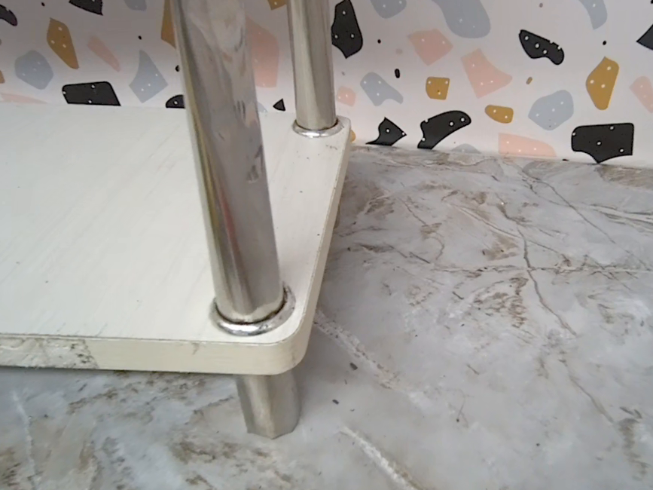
Q: The surface at (600, 145) nearer to the lens than the surface at (487, 201)? (Y/N)
A: N
Q: Give the depth of the surface at (89, 402) relative to the camera. Give it in centimeters.
A: Roughly 25.6 centimetres from the viewpoint.
Q: Camera distance of the surface at (78, 215)? Give it in centimeters.
A: It's 26.0 centimetres away.
Q: Give me the depth of the surface at (180, 246). Give it in centimeters.
A: Close to 23.7 centimetres.
Q: Work out how far the surface at (71, 252) is from the camera's viewpoint. Give it in centimeters.
A: It's roughly 23.7 centimetres from the lens.
